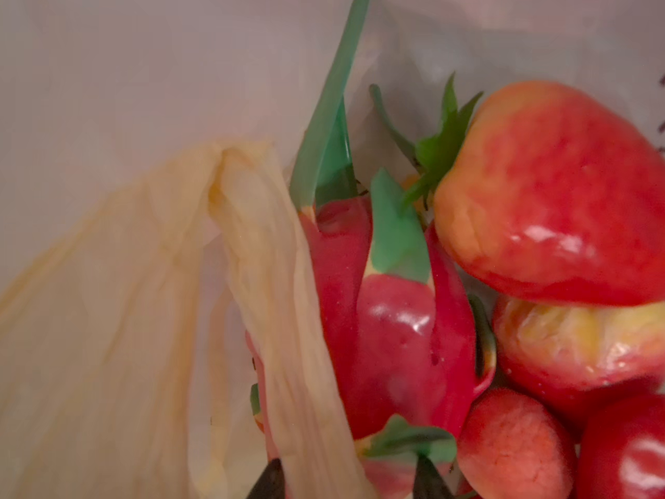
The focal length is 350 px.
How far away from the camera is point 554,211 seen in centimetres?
8.9

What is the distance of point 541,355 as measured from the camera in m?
0.117

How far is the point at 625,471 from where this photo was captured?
0.103 m

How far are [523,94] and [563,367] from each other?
8.5 cm

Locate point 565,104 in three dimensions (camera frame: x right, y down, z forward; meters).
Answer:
(0.064, -0.037, 0.095)

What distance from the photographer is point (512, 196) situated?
0.301ft

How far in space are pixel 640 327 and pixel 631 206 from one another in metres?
0.042

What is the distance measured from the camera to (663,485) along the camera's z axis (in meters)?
0.098

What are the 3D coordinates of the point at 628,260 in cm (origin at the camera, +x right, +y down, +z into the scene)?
(7.9, 0.3, 8.8)

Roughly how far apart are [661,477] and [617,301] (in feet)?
0.184

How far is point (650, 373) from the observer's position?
11.0cm

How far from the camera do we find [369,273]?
0.310 ft

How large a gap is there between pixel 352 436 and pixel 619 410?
0.096m

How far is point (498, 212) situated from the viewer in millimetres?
93
